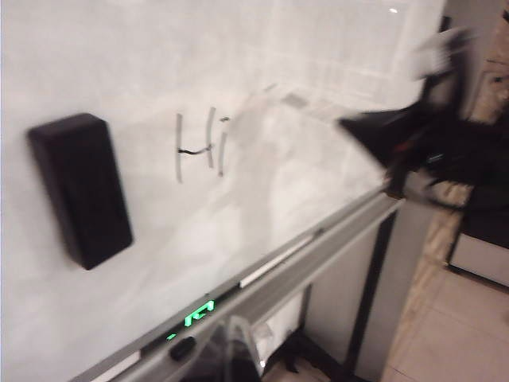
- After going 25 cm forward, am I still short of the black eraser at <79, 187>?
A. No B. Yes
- A
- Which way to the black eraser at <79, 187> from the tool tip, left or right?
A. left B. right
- A
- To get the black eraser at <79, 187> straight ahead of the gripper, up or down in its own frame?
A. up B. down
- B
